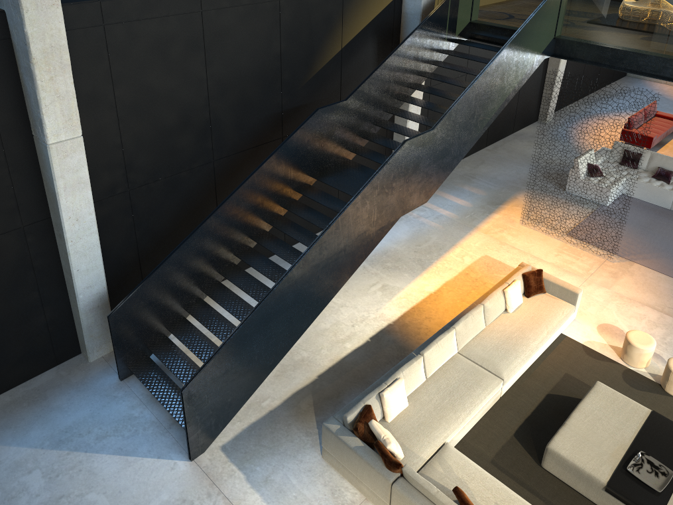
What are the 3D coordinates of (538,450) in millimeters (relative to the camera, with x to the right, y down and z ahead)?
(2458, 2377, 7490)

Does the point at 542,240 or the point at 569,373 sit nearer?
the point at 569,373

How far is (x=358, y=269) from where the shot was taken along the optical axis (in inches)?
414

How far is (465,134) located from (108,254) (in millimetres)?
5575

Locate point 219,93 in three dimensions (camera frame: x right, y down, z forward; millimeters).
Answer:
(-1741, -2357, 8427)

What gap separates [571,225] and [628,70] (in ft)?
11.8

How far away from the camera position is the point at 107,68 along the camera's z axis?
23.2 feet

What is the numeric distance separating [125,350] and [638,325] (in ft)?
25.3

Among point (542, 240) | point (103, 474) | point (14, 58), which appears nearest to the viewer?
point (14, 58)

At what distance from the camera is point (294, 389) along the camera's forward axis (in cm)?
822

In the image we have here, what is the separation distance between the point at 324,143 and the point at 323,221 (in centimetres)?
135

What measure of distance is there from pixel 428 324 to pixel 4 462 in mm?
5878

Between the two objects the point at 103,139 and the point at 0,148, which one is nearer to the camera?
the point at 0,148

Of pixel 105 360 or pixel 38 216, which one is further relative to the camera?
pixel 105 360

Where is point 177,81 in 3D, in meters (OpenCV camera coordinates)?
(-2.21, -2.35, 7.84)

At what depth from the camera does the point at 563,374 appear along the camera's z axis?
336 inches

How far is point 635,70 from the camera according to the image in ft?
30.2

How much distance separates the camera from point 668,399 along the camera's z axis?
8201mm

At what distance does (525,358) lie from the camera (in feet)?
27.2

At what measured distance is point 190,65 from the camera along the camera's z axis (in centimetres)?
787

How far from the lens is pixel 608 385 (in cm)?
838

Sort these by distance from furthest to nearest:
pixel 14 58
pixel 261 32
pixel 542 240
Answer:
pixel 542 240, pixel 261 32, pixel 14 58

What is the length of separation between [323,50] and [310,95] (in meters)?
0.80
